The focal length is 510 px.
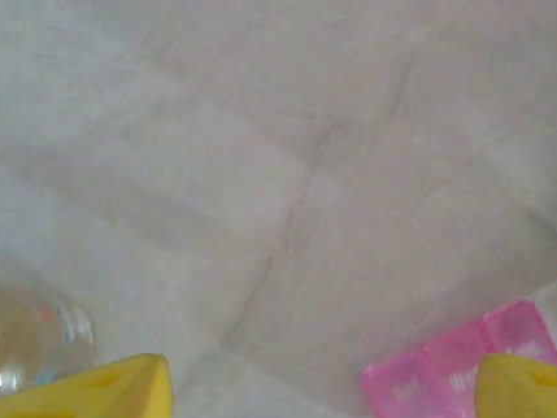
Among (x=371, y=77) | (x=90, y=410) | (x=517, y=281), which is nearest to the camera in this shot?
(x=90, y=410)

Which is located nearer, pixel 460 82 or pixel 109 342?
pixel 109 342

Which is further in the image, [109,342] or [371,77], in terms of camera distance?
[371,77]

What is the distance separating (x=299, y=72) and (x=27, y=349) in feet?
0.580

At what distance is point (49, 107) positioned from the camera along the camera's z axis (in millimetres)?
259

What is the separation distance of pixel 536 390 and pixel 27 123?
254mm

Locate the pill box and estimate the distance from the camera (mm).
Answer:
(457,388), 211 mm

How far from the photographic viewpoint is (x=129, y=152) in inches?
10.03

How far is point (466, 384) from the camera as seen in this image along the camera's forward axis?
0.694ft

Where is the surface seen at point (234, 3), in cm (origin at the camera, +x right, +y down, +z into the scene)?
(-2.4, -11.2, 27.5)

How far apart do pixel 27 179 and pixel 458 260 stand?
21.1 centimetres

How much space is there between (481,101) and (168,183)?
0.557 ft

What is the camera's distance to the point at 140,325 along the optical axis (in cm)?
23.7

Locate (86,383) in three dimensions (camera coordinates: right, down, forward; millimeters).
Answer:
(-29, 27, 81)

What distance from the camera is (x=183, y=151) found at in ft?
0.839

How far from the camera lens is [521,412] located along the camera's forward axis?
7.3 cm

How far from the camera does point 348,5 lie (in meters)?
0.277

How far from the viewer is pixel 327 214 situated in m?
0.250
